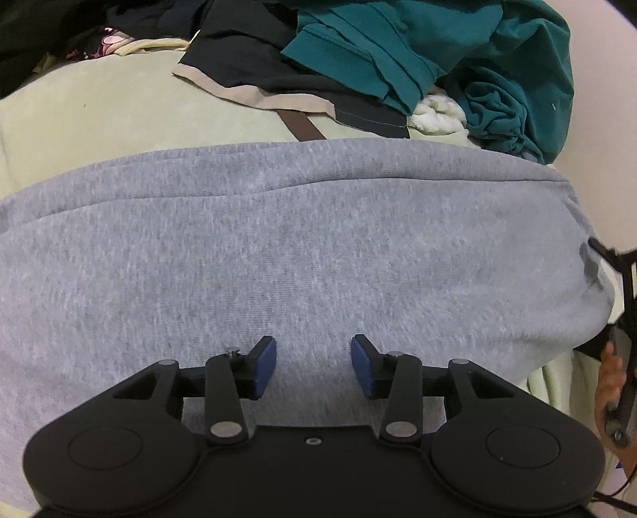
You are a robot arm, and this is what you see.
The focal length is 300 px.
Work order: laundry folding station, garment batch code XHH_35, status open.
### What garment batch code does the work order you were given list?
The work order lists garment batch code XHH_35.

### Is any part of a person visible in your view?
Yes, part of a hand can be seen at the right edge.

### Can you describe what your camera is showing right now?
My gripper is over a grey piece of fabric spread on a pale surface, with more clothes piled behind it and a hand holding another device at the right edge.

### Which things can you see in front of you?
I can see a grey garment, a teal garment, black clothing with a beige edge, a bit of white cloth, a pale cover, a person's hand and black gripper parts.

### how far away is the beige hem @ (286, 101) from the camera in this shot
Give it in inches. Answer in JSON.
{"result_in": 9.9}

